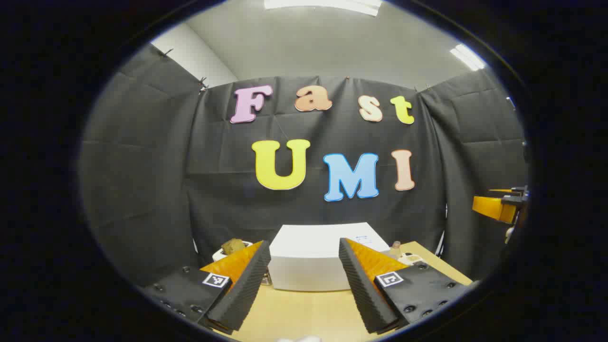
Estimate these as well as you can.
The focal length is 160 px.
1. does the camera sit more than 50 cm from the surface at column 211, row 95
yes
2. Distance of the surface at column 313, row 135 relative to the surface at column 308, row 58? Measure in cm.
about 192.1 cm
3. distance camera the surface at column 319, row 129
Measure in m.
about 0.947 m
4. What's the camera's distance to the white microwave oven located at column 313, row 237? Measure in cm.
about 57.8 cm
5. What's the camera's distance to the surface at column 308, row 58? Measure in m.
about 1.722 m
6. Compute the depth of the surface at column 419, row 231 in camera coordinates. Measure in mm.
about 847 mm
